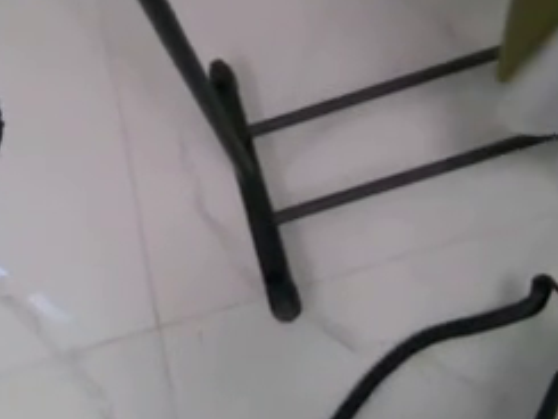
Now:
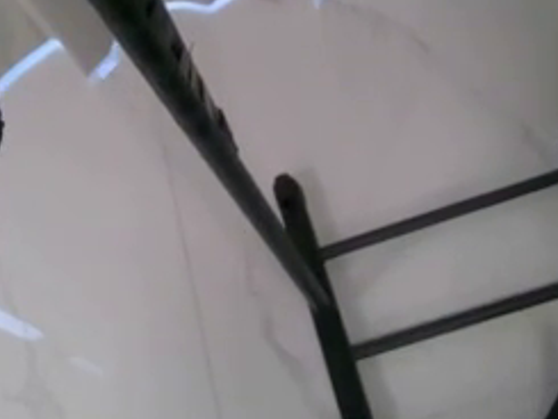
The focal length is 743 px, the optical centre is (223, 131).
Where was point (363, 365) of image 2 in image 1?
[284, 229]
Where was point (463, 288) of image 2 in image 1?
[379, 160]
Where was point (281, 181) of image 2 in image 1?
[215, 66]
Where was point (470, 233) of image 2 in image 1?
[388, 113]
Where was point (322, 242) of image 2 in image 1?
[251, 120]
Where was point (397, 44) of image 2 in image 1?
out of view
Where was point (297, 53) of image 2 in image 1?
out of view
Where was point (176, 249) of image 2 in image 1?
[115, 131]
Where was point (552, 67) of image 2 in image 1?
out of view
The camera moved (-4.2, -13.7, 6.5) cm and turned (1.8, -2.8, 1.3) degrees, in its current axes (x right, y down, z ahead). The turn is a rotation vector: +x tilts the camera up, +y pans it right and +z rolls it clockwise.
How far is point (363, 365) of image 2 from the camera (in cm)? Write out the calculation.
Match in image 1: (284, 229)
Lens distortion: small
Corrected for the turn = (284, 229) rotated by (-1.8, 2.8, -1.3) degrees = (324, 252)
Parallax in y = 252 − 365 = -113 px
Pixels from centre = 252 − 131 = 121 px
Depth = (focal length × move down − pixels from centre × move ahead) / parallax = (743 × (-13.7) − 121 × 6.5) / (-113) = (-10179.1 − 786.5) / (-113) = -10965.6 / (-113) = 97.0 cm
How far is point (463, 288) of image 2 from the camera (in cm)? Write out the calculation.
Match in image 1: (379, 160)
Lens distortion: small
Corrected for the turn = (379, 160) rotated by (-1.8, 2.8, -1.3) degrees = (419, 180)
Parallax in y = 180 − 288 = -108 px
Pixels from centre = 180 − 131 = 49 px
Depth = (focal length × move down − pixels from centre × move ahead) / parallax = (743 × (-13.7) − 49 × 6.5) / (-108) = (-10179.1 − 318.5) / (-108) = -10497.6 / (-108) = 97.2 cm
